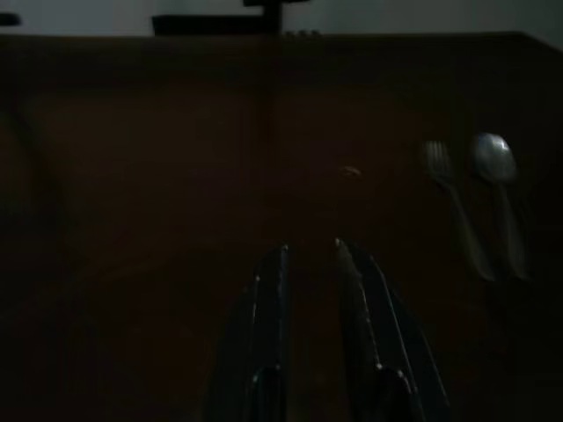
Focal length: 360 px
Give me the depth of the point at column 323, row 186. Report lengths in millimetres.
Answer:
303
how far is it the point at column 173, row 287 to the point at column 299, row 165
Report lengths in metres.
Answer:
0.155
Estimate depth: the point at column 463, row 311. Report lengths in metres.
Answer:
0.212
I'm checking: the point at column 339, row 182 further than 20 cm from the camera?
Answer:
Yep.
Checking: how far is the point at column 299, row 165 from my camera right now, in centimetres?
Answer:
31.8
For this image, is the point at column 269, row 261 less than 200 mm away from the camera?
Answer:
Yep.
